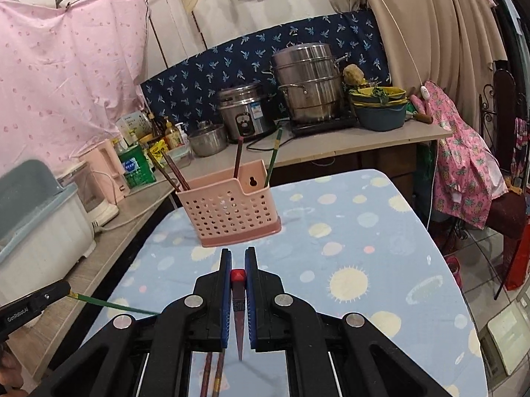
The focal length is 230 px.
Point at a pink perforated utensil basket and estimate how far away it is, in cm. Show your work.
Location: (228, 210)
Endpoints: (189, 218), (271, 195)
Apparent size = √((271 − 189)² + (218 − 195)²) = 85 px
Real size ≈ 18.2 cm
Depth = focal length × real size ÷ apparent size = 230 × 18.2 ÷ 85 = 49.2 cm
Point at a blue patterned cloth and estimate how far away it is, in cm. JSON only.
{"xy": [180, 93], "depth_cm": 125.2}
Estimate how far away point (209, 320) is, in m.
0.07
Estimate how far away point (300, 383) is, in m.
0.04
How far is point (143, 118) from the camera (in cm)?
130.0
